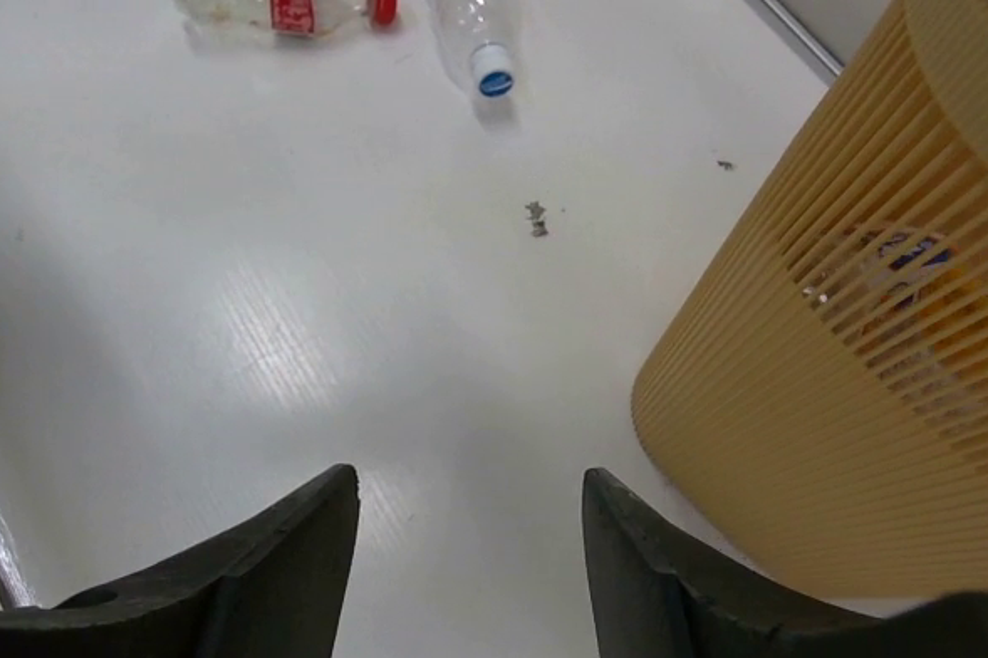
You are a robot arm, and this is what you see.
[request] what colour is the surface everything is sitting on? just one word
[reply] white
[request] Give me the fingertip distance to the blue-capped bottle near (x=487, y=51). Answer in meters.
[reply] 0.414
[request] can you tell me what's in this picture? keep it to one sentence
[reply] a dark two-fingered gripper is over a shiny white surface with two empty bottles at the top and a tan slatted bin with some wrappers inside on the right.
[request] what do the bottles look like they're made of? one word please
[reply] plastic
